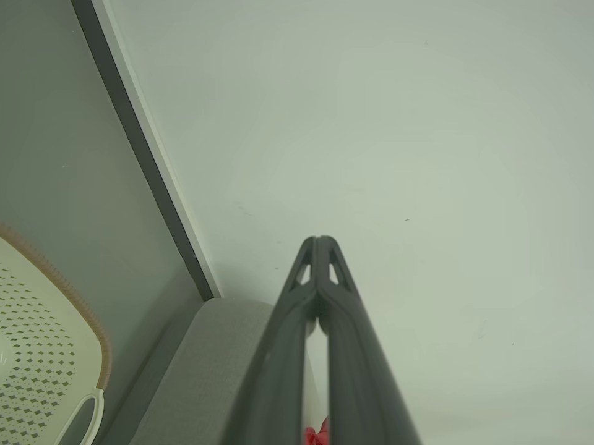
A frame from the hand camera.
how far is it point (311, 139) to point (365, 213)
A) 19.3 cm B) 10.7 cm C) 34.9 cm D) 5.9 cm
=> A) 19.3 cm
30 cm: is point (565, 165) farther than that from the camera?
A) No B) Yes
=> B) Yes
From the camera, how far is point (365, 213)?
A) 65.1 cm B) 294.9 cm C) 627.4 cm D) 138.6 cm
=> A) 65.1 cm
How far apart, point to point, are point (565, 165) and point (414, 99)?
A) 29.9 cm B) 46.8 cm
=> A) 29.9 cm
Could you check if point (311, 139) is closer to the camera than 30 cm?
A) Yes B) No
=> B) No
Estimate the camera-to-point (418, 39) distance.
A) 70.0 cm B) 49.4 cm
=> B) 49.4 cm
